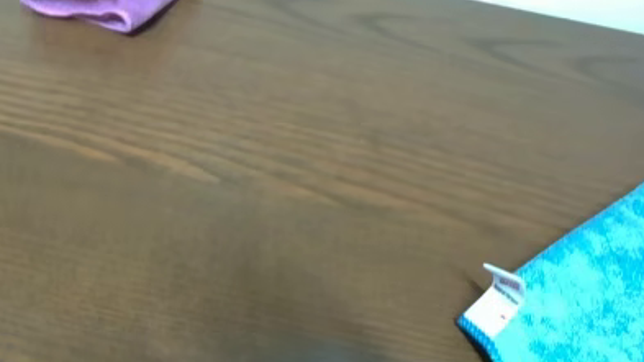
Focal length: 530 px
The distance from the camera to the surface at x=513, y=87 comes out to 47.9 centimeters.
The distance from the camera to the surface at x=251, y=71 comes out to 41.3 centimeters.
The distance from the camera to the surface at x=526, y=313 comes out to 29.0 centimeters.
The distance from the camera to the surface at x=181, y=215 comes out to 29.2 centimeters.
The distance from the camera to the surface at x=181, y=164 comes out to 32.2 centimeters.
